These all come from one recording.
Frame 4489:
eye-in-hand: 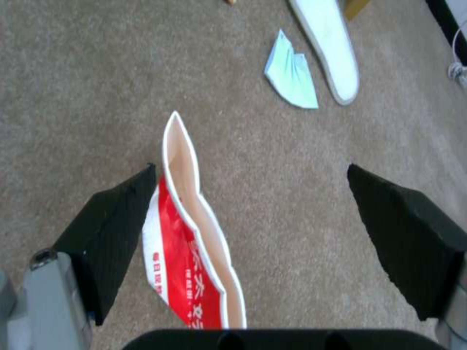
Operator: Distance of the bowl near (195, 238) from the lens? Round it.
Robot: 21 centimetres
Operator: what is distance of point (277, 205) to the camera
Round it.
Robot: 37 centimetres
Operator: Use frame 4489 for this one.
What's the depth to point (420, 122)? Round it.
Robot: 75 centimetres
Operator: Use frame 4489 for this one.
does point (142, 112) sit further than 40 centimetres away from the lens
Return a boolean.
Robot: false
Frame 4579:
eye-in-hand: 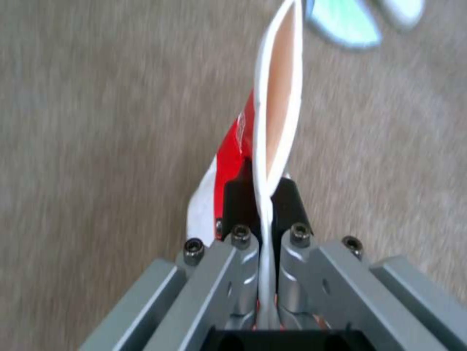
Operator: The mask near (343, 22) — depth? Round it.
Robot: 32 centimetres
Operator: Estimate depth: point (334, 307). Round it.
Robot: 8 centimetres
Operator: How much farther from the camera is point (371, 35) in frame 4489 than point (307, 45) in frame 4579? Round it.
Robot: 39 centimetres
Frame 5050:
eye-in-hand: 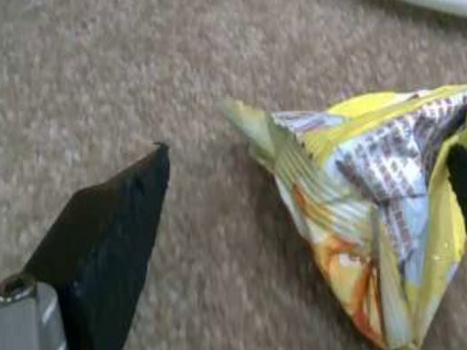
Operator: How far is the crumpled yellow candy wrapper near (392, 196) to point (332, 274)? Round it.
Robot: 3 centimetres
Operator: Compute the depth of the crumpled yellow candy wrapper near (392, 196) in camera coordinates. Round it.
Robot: 13 centimetres
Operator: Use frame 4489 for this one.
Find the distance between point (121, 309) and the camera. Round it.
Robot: 24 centimetres
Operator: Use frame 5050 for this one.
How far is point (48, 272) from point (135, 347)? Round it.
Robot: 4 centimetres
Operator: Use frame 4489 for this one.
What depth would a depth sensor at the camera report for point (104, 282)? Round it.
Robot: 8 centimetres
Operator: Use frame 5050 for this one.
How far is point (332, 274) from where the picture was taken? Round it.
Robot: 12 centimetres
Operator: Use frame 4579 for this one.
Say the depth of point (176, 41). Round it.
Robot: 24 centimetres
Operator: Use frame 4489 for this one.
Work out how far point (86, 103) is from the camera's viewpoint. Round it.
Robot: 27 centimetres
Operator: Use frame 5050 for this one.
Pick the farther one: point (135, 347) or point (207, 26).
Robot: point (207, 26)
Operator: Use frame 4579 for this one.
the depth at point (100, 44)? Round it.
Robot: 21 centimetres
